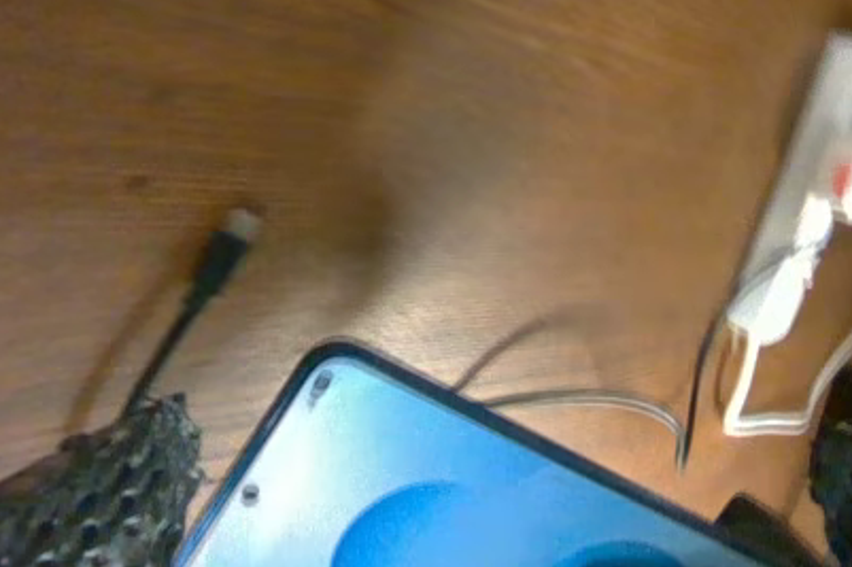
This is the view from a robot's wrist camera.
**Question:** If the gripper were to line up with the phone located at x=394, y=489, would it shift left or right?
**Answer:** Left.

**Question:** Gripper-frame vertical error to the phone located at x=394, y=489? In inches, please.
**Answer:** Go 2.1 in down.

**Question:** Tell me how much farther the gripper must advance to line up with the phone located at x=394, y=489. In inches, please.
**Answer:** 1.6 in or so.

